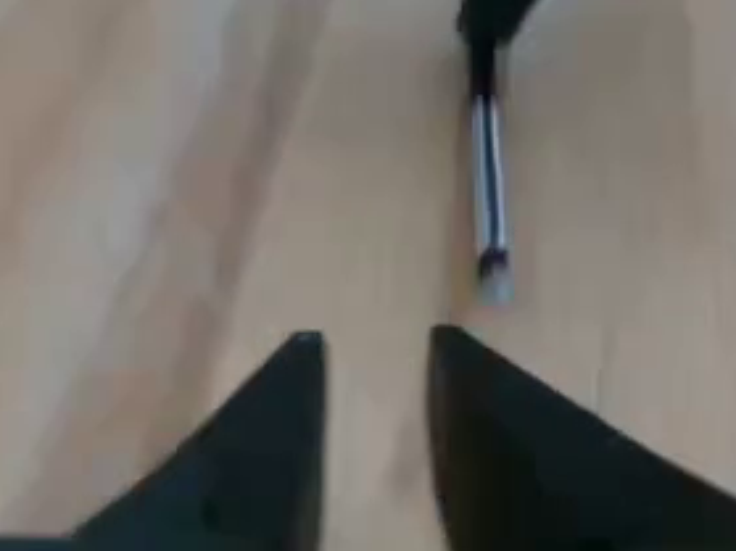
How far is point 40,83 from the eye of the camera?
18.5 cm

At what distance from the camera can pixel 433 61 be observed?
0.687ft

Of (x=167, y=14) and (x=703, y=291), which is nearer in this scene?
(x=703, y=291)

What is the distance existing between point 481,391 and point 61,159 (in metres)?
0.121

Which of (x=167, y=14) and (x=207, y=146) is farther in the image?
(x=167, y=14)

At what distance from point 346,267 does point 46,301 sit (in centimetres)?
5.8

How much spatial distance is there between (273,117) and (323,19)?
37 millimetres

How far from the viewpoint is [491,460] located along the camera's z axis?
0.082 meters

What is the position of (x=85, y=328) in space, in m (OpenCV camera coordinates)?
(-0.052, 0.010, 0.155)

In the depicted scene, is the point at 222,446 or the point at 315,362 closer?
the point at 222,446

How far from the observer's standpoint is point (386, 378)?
16.0cm

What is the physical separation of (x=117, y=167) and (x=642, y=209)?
0.114 meters

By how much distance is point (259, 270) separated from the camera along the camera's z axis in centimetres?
16.8

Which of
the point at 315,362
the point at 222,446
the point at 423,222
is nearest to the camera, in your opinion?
the point at 222,446

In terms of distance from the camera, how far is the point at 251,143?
18.5 cm

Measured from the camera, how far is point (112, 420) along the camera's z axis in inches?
5.75

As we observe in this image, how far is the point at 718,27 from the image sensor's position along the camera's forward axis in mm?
235

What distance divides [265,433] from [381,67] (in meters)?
0.146

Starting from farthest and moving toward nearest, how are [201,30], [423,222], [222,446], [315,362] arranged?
[201,30] → [423,222] → [315,362] → [222,446]

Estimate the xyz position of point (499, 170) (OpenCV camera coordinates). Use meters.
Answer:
(0.029, -0.024, 0.192)

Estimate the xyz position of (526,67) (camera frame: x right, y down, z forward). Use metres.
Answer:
(0.039, -0.052, 0.214)

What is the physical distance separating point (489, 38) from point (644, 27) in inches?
1.92

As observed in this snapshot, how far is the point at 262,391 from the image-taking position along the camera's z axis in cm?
8.4
